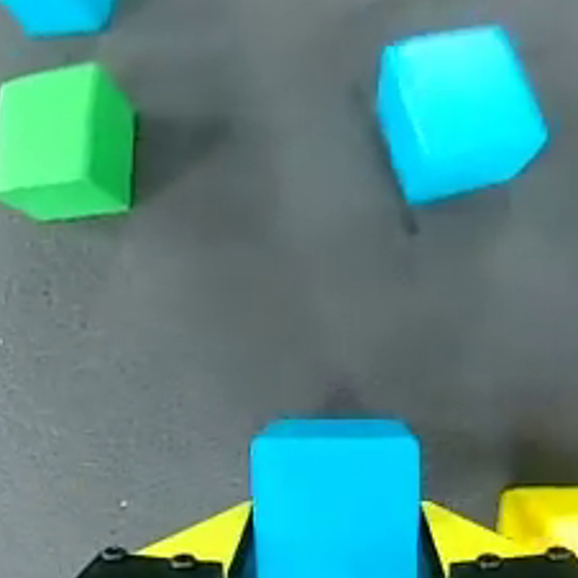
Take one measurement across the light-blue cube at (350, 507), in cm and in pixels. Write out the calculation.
True size: about 2.8 cm
Opposite edges: (251, 507), (418, 507)
Size in the image = 418 - 251 = 167 px
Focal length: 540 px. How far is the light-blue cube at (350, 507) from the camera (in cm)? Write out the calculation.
Distance from the camera = focal length * true size / size in the image = 540 * 2.8 / 167 = 9.1 cm
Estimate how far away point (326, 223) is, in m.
0.136
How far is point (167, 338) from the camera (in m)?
0.133
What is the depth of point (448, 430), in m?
0.134
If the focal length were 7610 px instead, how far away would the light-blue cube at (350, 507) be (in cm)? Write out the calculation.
Distance from the camera = focal length * true size / size in the image = 7610 * 2.8 / 167 = 127.6 cm
